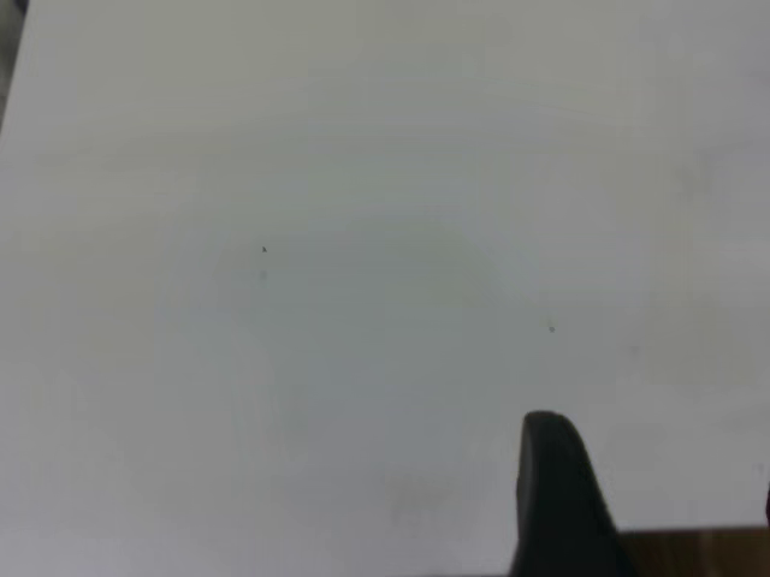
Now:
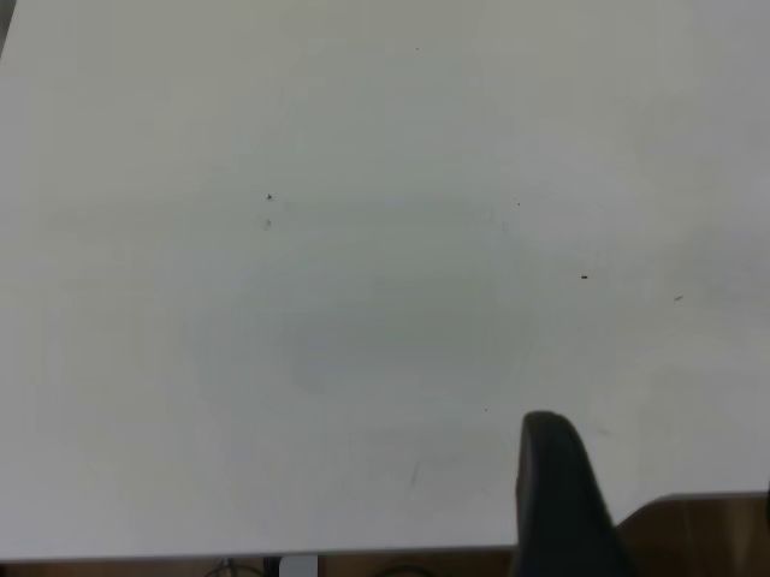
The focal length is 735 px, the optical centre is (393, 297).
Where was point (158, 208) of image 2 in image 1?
[155, 261]
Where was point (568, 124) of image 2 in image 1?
[537, 177]
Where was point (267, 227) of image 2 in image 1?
[258, 279]
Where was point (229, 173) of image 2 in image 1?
[221, 226]
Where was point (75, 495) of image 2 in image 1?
[89, 537]
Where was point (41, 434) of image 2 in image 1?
[56, 480]
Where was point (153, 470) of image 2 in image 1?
[159, 513]
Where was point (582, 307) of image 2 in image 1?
[547, 355]
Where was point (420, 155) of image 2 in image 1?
[400, 208]
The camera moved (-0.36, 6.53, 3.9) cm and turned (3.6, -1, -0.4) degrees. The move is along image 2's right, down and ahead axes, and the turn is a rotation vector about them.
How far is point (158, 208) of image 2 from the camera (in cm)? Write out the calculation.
In image 1: (155, 261)
Lens distortion: small
With the camera's turn undone = (155, 261) rotated by (-3.6, 1, 0.4) degrees = (169, 306)
Parallax in y = 306 − 208 = 98 px
Pixels from centre = 306 − 297 = 9 px
Depth = (focal length × move down − pixels from centre × move ahead) ÷ parallax = (735 × 6.53 − 9 × 3.9) ÷ 98 = (4799.55 − 35.1) ÷ 98 = 4764.45 ÷ 98 = 48.6 cm
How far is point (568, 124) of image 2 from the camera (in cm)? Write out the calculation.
In image 1: (537, 177)
Lens distortion: small
With the camera's turn undone = (537, 177) rotated by (-3.6, 1, 0.4) degrees = (550, 225)
Parallax in y = 225 − 124 = 101 px
Pixels from centre = 225 − 297 = -72 px
Depth = (focal length × move down − pixels from centre × move ahead) ÷ parallax = (735 × 6.53 − (-72) × 3.9) ÷ 101 = (4799.55 − (-280.8)) ÷ 101 = 5080.35 ÷ 101 = 50.3 cm
